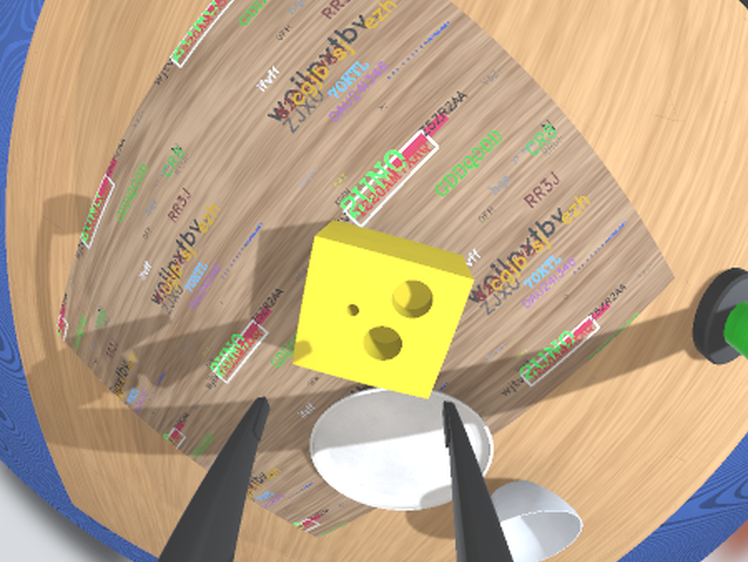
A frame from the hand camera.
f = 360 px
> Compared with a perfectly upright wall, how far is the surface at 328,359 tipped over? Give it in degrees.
90
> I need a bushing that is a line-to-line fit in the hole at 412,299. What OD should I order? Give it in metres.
0.02
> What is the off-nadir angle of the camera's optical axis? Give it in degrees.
20
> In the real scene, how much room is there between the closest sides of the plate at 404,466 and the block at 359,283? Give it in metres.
0.02
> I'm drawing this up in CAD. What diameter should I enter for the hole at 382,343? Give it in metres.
0.02
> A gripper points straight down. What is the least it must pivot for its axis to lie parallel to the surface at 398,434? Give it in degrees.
90
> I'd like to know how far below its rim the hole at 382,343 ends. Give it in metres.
0.02
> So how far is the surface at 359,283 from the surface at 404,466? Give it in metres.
0.20
